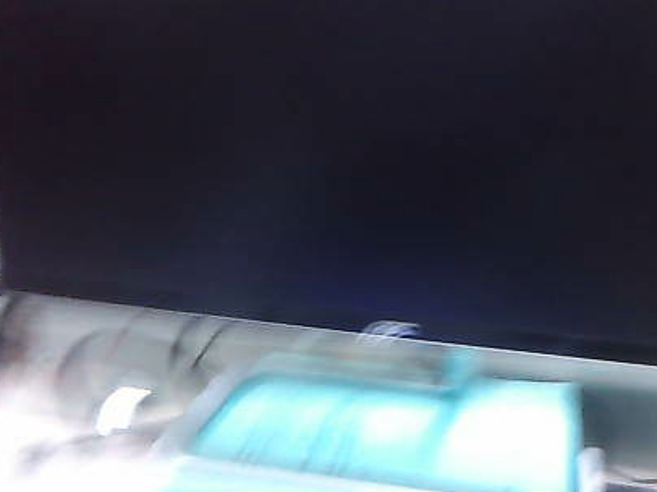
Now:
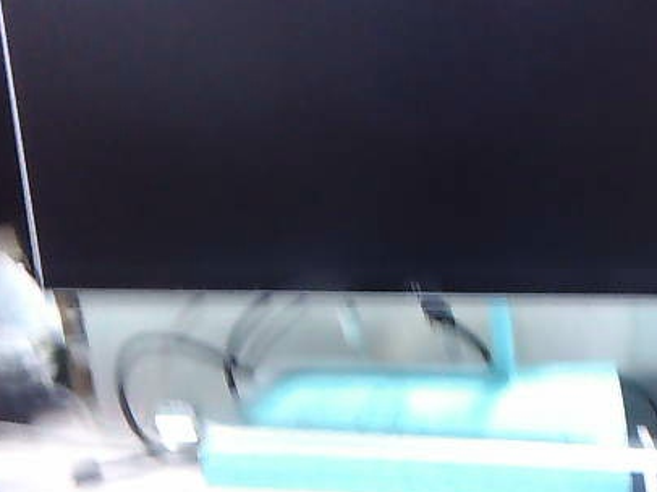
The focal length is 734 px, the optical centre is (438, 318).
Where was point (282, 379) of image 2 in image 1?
[239, 387]
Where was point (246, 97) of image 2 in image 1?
[204, 125]
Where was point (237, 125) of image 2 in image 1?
[193, 152]
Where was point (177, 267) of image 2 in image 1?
[128, 288]
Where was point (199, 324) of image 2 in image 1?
hidden
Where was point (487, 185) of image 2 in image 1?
[454, 238]
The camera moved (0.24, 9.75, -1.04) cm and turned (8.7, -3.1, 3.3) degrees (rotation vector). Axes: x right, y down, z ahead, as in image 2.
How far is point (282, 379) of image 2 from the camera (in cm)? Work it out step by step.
Same point in image 1: (239, 387)
Lens distortion: small
With the camera's turn undone = (239, 387) rotated by (-8.7, 3.1, -3.3) degrees = (284, 511)
Parallax in y = 511 - 379 = 132 px
Pixels from centre = 511 - 318 = 193 px
Depth = (focal length * move down - pixels from centre * move ahead) / parallax = (734 * 9.75 - 193 * (-1.04)) / 132 = (7156.5 - (-200.72)) / 132 = 7357.22 / 132 = 55.7 cm
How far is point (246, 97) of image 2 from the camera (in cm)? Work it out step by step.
Same point in image 1: (204, 125)
Lens distortion: small
With the camera's turn undone = (204, 125) rotated by (-8.7, 3.1, -3.3) degrees = (245, 254)
Parallax in y = 254 - 97 = 157 px
Pixels from centre = 254 - 318 = -64 px
Depth = (focal length * move down - pixels from centre * move ahead) / parallax = (734 * 9.75 - (-64) * (-1.04)) / 157 = (7156.5 - 66.56) / 157 = 7089.94 / 157 = 45.2 cm
